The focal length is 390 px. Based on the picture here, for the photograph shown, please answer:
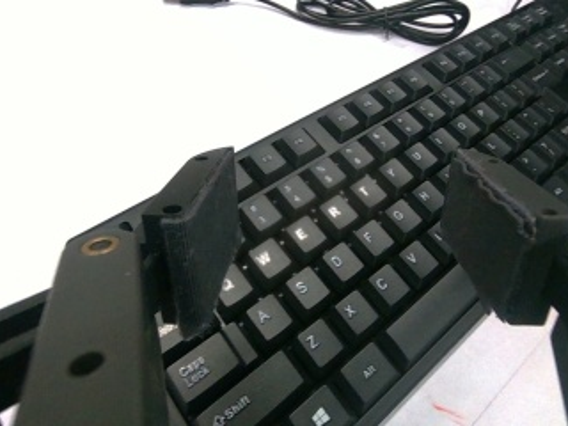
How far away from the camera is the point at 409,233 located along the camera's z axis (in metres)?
0.169

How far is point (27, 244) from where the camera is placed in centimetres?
17.4

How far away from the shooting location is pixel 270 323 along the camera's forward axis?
0.475 ft

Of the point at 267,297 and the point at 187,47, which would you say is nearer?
the point at 267,297

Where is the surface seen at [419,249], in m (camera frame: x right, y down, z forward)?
(0.060, 0.016, 0.165)

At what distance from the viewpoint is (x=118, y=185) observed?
0.193 m

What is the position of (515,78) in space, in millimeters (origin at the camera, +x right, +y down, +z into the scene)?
(149, -86, 234)

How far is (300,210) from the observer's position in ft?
0.560

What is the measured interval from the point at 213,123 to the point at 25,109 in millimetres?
96

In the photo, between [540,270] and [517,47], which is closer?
[540,270]

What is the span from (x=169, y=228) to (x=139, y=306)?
18 mm

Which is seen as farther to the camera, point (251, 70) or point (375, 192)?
point (251, 70)

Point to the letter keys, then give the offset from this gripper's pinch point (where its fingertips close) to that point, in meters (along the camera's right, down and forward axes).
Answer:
[366,231], offset (0.023, 0.013, 0.060)

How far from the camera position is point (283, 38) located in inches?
10.33

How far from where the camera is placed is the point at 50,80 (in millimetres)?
223

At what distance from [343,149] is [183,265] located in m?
0.126

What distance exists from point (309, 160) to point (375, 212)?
0.134ft

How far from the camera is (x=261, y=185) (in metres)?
0.178
